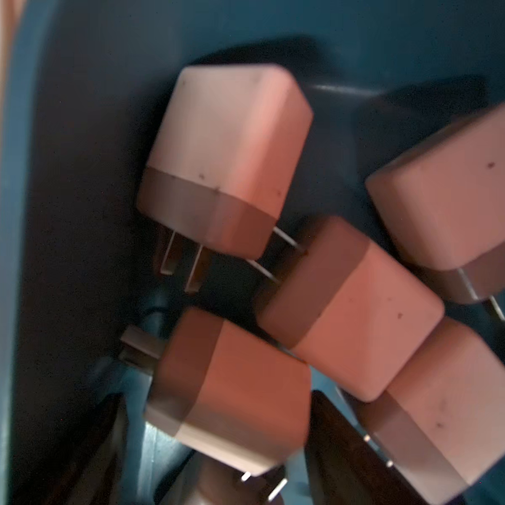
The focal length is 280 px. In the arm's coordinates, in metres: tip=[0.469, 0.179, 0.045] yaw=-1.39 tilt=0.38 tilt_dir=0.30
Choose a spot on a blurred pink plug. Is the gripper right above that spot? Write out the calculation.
Blurred pink plug: at (230, 389)
Spot straight below the gripper: (215, 407)
Offset right in the picture ≈ 0.005 m
Offset up in the picture ≈ 0.017 m
Picture right, in the arm's axes = (cos(yaw), sin(yaw)) = (cos(-1.39), sin(-1.39)) = (0.180, -0.984)
Picture up, in the arm's axes = (-sin(yaw), cos(yaw)) = (0.984, 0.180)
Move = offset right × picture right + offset up × picture up = 0.005 × (0.180, -0.984) + 0.017 × (0.984, 0.180) = (0.018, -0.002) m
Goal = tip + move = (0.469, 0.179) + (0.018, -0.002) = (0.487, 0.177) m
Length of the move = √(0.018² + (-0.002)²) = 0.018 m
Lined up (within 0.02 m)? 0.018 < 0.02, so yes
